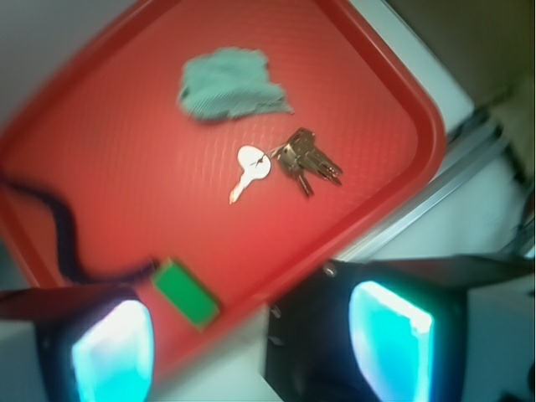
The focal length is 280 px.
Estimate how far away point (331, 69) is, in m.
0.262
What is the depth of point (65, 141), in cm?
28.3
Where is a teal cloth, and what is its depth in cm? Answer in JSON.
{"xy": [228, 85], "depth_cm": 26.1}
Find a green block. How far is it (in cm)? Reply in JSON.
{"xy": [186, 291], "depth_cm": 26.0}
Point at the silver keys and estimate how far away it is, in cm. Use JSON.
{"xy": [289, 165], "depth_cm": 26.2}
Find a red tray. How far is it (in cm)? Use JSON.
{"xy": [100, 159], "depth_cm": 27.9}
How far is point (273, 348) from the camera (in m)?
0.252
